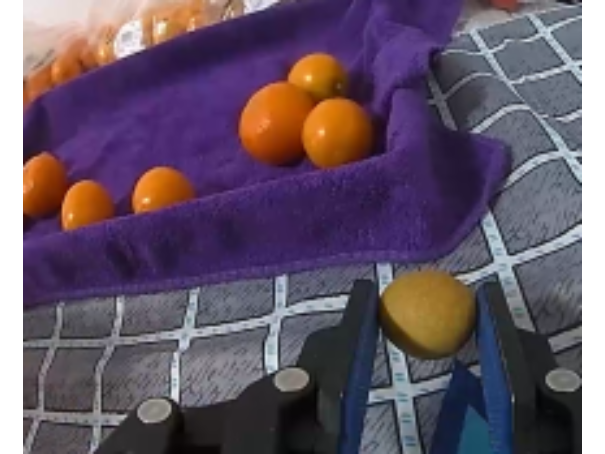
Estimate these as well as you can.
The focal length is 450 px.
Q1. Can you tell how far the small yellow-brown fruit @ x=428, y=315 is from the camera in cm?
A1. The small yellow-brown fruit @ x=428, y=315 sits about 10.6 cm away.

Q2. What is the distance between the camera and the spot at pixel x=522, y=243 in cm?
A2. The spot at pixel x=522, y=243 sits about 14.8 cm away.

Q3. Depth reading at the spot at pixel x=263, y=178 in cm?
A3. Maybe 22.2 cm.

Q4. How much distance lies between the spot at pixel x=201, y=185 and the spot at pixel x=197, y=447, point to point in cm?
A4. That's roughly 17.3 cm.

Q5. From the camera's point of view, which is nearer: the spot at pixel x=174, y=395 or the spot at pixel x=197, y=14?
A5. The nearer one is the spot at pixel x=174, y=395.

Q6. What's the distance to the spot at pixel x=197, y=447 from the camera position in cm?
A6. That's 7.6 cm.

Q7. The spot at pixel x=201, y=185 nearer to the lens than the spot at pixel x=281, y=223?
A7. no

